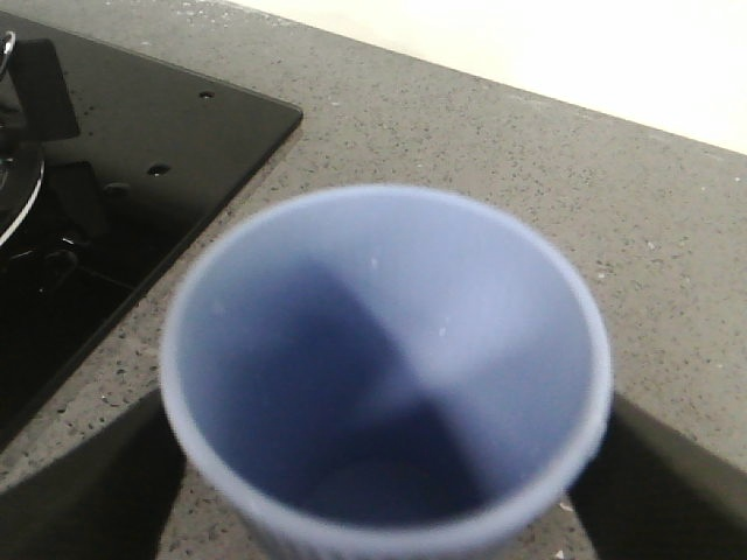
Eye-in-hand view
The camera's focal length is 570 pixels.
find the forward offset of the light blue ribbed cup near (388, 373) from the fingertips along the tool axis 33 mm.
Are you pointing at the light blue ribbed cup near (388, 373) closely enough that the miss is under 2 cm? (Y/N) Y.
